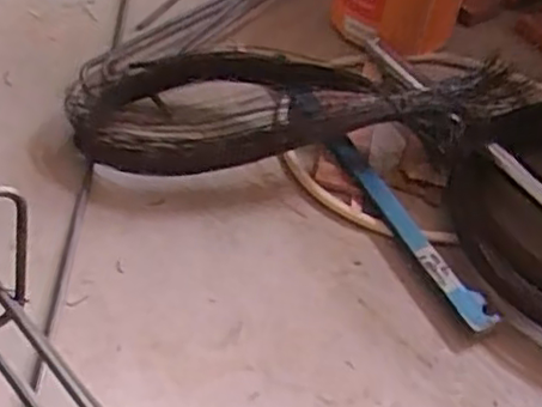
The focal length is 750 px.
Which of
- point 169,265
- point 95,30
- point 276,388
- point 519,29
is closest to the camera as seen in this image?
point 276,388

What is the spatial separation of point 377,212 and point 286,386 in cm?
20.1

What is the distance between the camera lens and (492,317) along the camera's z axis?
25.30 inches

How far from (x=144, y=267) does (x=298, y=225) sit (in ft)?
0.498

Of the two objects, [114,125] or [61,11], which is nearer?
[114,125]

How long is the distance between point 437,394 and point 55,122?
17.46 inches

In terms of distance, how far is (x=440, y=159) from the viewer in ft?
2.427

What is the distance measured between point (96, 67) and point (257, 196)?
23.2 centimetres

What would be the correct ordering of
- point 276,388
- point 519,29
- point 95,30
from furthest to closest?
point 519,29 > point 95,30 > point 276,388

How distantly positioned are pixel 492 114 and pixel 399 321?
251 mm

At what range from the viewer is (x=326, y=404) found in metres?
0.597

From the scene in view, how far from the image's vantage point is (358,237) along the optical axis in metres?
0.708

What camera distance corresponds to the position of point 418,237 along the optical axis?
702 mm

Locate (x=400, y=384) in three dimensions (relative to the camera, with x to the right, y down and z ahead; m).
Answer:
(0.105, 0.147, 0.610)

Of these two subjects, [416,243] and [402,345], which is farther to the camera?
[416,243]

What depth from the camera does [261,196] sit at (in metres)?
0.723

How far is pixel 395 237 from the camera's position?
27.76 inches

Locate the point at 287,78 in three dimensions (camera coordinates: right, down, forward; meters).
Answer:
(0.017, -0.127, 0.767)

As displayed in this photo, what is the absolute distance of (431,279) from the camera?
668 mm

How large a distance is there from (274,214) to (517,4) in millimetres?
440

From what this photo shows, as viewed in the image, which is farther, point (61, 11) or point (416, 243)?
point (61, 11)

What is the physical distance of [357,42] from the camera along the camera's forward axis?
2.861 feet

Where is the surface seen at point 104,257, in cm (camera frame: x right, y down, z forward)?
(-14.8, 4.8, 66.7)
